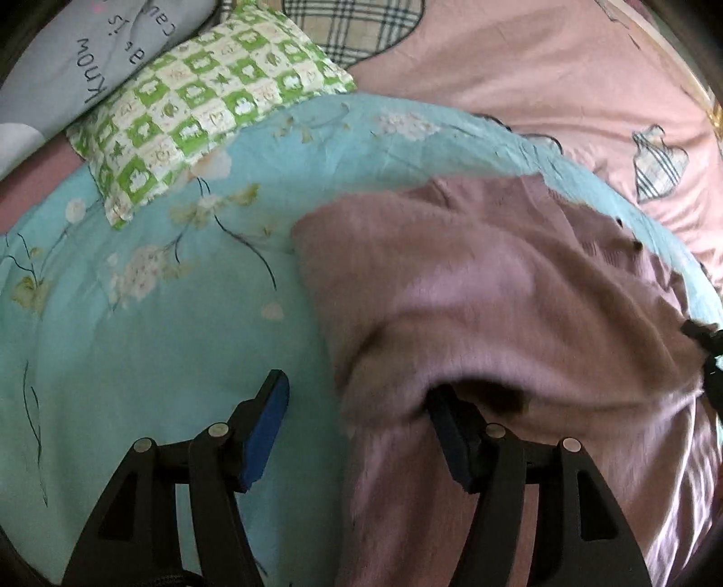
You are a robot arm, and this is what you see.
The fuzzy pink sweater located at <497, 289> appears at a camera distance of 12 centimeters.
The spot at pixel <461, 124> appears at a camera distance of 30 centimeters.
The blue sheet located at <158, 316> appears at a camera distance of 14 centimeters.
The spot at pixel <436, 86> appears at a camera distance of 31 centimeters.
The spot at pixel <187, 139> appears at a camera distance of 22 centimeters.
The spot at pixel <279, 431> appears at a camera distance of 11 centimeters.
